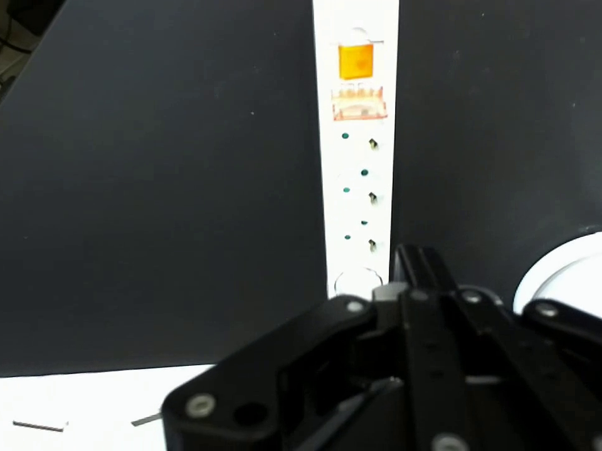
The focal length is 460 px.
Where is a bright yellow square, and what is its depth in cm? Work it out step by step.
Location: (355, 55)
Endpoints: (339, 63), (372, 61)
Apparent size = √((372 − 339)² + (63 − 61)²) = 33 px
True size ≈ 2.0 cm
Depth = focal length × true size ÷ apparent size = 460 × 2.0 ÷ 33 = 27.9 cm
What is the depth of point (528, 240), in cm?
40.0
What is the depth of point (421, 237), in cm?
39.3
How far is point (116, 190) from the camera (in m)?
0.356
